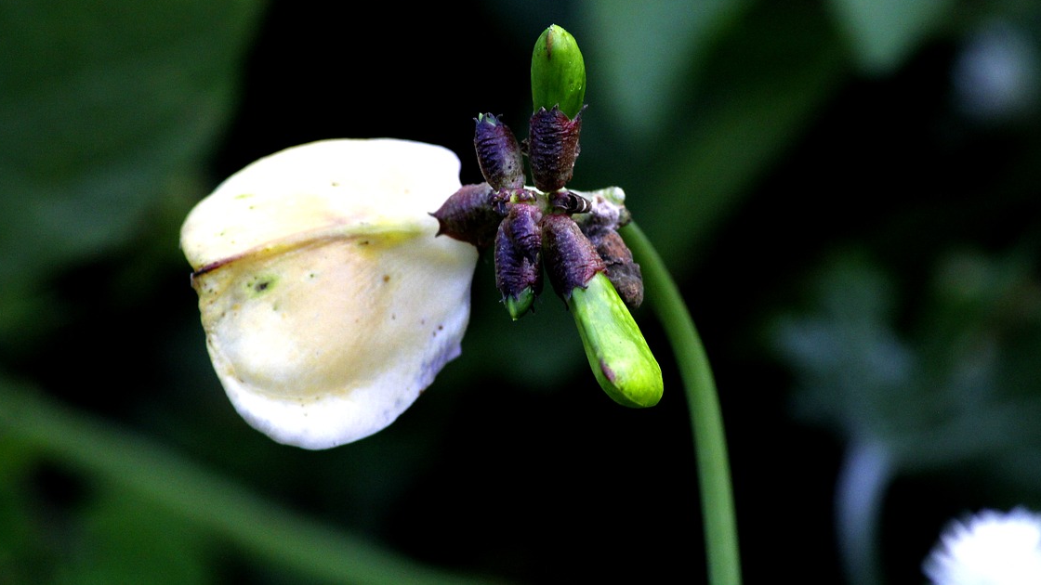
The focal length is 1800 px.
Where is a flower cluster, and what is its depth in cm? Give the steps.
Location: (405, 266)
Endpoints: (205, 320), (623, 206)
Apparent size = sqrt((623 - 205)^2 + (320 - 206)^2) = 433 px
True size: about 3.3 cm
Depth = focal length * true size / apparent size = 1800 * 3.3 / 433 = 13.7 cm
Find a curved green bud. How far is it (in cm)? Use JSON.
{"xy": [614, 344], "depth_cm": 12.2}
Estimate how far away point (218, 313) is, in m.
0.138
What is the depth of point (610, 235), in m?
0.133
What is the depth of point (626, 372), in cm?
12.0
